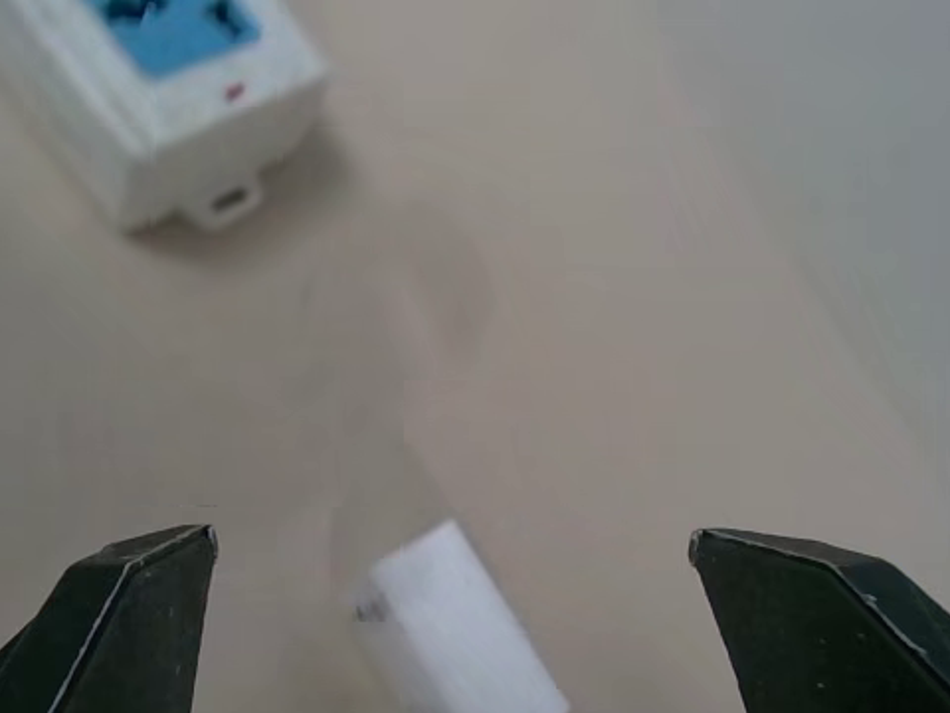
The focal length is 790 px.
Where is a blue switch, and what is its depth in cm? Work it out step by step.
Pixel: (169, 38)
Endpoints: (117, 39), (256, 39)
Size in pixels = 256 − 117 = 139 px
True size ≈ 3.1 cm
Distance from the camera = focal length × true size / size in pixels = 790 × 3.1 / 139 = 17.6 cm
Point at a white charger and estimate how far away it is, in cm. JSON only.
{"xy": [169, 100], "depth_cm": 16.7}
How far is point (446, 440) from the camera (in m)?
0.207
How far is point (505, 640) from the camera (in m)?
0.161
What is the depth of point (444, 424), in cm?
20.9
